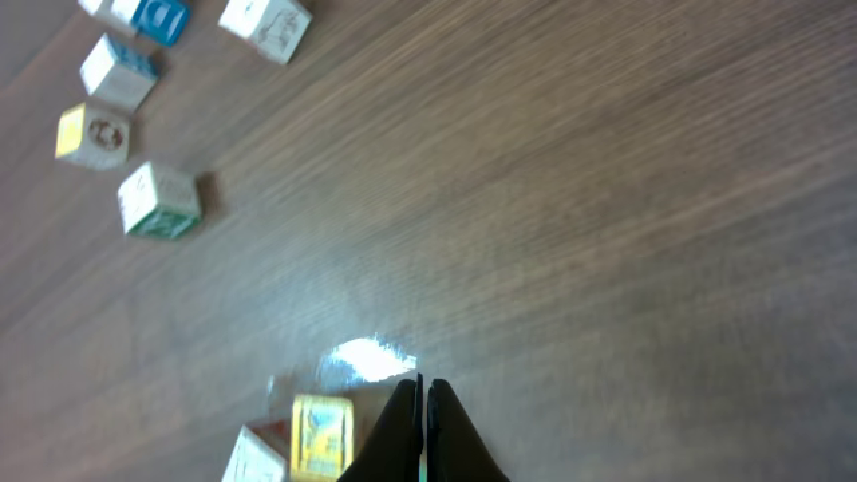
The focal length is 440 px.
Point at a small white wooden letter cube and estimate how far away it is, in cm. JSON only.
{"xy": [94, 134], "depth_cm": 29.2}
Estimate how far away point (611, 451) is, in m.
0.149
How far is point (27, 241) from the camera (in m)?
0.357
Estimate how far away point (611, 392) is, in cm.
15.2
